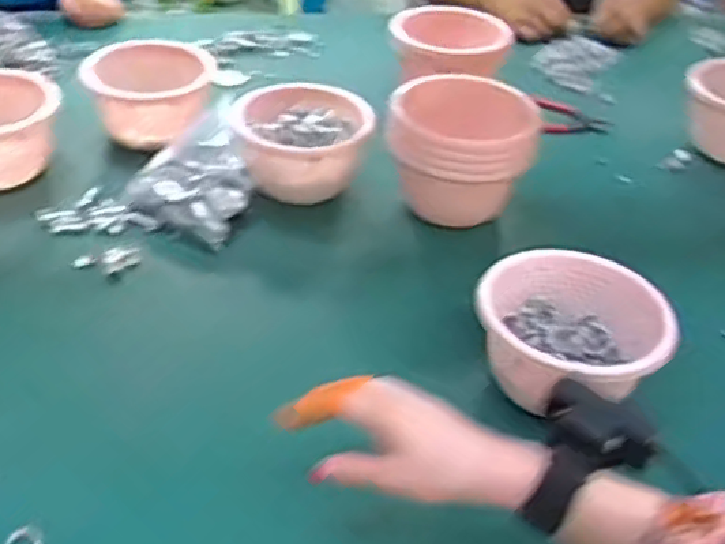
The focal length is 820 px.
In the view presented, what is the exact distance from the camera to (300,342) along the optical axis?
76.5 centimetres

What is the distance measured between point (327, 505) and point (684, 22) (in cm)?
121.8

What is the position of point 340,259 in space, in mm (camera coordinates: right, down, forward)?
(-24, -13, 850)

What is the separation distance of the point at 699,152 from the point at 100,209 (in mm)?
764

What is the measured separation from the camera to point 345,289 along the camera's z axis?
2.692ft

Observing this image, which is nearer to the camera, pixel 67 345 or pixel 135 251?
pixel 67 345

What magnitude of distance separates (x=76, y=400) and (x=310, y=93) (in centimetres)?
47.6

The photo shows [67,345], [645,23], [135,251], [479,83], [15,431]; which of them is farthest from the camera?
[645,23]

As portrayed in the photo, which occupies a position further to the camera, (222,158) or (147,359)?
(222,158)

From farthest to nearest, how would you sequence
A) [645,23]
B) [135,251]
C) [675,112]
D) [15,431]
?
[645,23]
[675,112]
[135,251]
[15,431]

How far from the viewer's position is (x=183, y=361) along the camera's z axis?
71.3 centimetres

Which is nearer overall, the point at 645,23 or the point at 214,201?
the point at 214,201

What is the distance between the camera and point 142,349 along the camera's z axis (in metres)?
0.729

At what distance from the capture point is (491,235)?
36.70 inches

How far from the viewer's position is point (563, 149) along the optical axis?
104.0 cm

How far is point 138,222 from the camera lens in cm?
86.6

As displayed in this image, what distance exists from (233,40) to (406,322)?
0.661 metres

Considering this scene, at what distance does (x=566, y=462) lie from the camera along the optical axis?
493 millimetres

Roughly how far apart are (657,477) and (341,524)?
235 mm

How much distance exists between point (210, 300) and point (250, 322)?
4.6 cm

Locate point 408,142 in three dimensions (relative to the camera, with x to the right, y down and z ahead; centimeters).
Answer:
(4.7, -13.6, 86.8)

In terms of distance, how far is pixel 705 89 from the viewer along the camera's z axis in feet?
3.462

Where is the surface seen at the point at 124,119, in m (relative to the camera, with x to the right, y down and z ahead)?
(-0.272, -0.174, 0.924)
